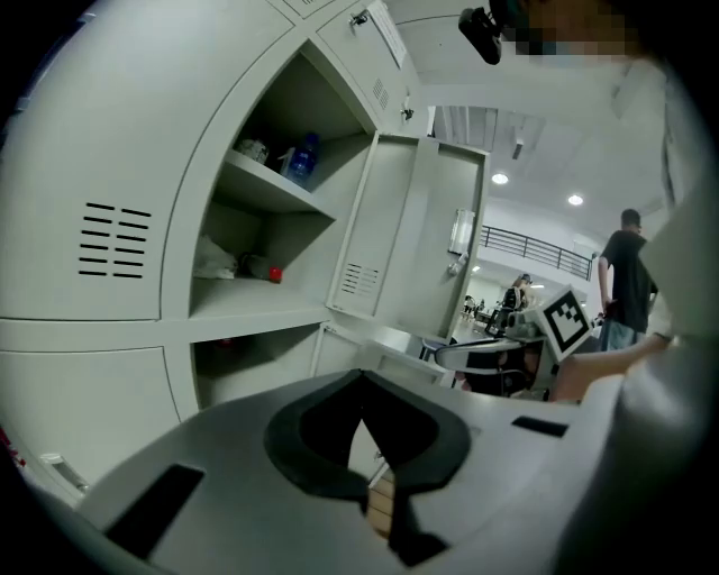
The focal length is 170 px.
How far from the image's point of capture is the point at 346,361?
0.342 metres

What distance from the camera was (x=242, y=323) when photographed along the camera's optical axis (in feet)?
0.641

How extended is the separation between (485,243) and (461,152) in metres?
7.317

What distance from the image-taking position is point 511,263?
207.71 inches

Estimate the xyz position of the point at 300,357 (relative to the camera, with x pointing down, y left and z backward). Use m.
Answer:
(0.188, 0.161, -0.415)

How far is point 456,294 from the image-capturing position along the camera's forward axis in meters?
0.308

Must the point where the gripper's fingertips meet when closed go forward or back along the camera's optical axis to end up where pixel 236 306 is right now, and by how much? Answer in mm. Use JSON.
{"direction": "forward", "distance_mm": 106}

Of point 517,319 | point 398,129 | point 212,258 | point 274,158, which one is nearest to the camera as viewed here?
point 517,319

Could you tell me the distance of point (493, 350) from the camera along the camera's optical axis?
0.159m

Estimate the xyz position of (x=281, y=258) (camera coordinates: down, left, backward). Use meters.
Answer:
(-0.082, 0.236, -0.471)

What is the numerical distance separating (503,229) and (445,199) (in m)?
7.518

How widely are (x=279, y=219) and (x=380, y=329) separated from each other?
513mm

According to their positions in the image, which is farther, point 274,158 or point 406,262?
point 274,158

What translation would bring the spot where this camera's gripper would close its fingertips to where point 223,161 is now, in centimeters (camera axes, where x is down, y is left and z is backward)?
(-18.5, 15.3, -1.4)

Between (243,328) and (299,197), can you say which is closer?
(243,328)

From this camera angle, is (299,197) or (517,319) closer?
(517,319)

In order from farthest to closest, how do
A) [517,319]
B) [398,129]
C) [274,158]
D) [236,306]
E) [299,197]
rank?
[274,158] → [398,129] → [299,197] → [236,306] → [517,319]

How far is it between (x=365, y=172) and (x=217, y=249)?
16.28 inches

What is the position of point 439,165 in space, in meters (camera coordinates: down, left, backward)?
(-0.263, -0.169, -0.304)

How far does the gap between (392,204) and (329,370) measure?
1.270 feet

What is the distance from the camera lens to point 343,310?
1.136 ft

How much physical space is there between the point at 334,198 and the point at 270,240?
10.62 inches

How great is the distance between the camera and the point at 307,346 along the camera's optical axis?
0.403 metres

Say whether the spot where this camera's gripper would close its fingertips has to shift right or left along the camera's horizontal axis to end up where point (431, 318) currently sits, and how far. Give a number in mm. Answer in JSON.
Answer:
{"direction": "right", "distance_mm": 131}

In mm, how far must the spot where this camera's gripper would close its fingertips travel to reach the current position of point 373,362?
226

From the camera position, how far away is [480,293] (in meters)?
5.587

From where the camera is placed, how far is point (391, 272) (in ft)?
1.073
